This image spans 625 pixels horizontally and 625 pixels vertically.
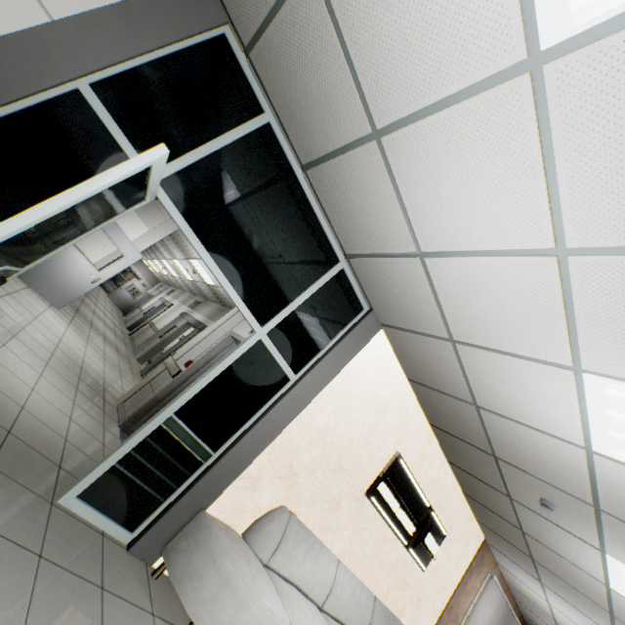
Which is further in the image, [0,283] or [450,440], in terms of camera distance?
[450,440]

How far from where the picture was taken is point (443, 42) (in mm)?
1599

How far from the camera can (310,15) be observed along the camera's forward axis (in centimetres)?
201

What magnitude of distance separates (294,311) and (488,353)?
1891 millimetres

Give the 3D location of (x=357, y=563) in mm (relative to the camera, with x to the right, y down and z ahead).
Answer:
(632, 3502, 4352)

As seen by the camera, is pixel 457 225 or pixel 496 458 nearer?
pixel 457 225

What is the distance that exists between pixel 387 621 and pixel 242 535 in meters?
3.20

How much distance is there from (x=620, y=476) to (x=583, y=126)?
2.88 meters

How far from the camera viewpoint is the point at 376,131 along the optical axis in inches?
87.4

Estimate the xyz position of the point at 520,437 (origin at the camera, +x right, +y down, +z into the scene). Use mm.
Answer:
(2202, 1332, 3316)

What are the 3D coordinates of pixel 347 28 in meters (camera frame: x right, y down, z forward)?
(0.21, -1.73, 1.90)

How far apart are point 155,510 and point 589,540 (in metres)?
4.77

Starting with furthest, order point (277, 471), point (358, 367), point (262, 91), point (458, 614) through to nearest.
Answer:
point (458, 614) > point (358, 367) > point (277, 471) > point (262, 91)

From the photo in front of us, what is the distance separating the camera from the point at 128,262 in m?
7.27

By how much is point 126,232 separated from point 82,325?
101 inches

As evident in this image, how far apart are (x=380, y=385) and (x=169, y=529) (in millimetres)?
2717

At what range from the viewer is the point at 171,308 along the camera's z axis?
14883 mm

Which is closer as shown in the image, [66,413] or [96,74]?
[96,74]

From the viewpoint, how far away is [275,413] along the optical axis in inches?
128

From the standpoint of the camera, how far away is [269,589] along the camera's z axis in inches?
105

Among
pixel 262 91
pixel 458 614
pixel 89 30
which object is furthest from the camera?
pixel 458 614

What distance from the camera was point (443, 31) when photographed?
5.15ft

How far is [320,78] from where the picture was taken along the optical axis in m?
2.26
